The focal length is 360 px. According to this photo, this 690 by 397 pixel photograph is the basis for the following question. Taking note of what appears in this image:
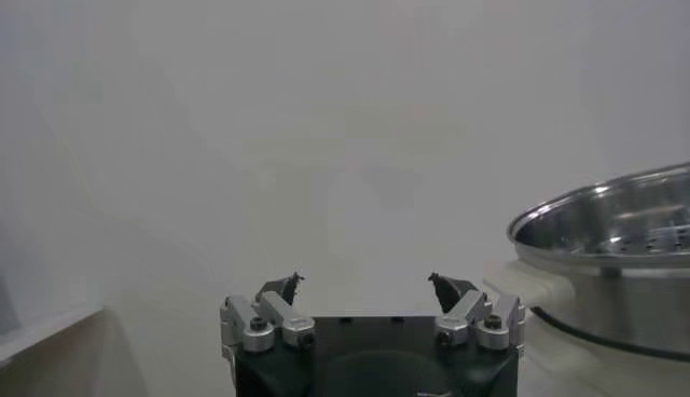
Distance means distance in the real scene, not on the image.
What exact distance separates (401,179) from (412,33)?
0.798 feet

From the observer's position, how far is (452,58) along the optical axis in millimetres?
593

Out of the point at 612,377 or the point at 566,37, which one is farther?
the point at 566,37

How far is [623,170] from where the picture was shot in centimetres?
61.0

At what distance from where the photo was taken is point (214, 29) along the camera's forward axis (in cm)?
59.2

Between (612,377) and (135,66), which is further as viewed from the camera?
(135,66)

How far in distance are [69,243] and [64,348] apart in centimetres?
20.7

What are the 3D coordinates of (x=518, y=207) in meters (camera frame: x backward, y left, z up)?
(-0.625, -0.303, -0.014)

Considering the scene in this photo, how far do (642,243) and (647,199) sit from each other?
5.5 centimetres

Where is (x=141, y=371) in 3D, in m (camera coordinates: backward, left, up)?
(-0.673, 0.393, -0.328)

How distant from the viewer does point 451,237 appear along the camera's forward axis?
634 mm

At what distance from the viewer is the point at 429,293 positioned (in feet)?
2.135

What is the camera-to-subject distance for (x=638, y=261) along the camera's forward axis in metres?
0.237

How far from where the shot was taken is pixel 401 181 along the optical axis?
0.622 metres

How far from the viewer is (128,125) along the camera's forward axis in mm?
614

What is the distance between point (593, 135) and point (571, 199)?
0.829 feet

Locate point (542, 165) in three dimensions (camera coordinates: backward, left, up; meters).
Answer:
(-0.612, -0.340, 0.060)

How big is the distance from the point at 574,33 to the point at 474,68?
0.173 meters

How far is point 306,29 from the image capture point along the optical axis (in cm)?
59.0

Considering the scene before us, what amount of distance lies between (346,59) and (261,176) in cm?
24.7

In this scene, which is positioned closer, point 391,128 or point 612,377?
point 612,377
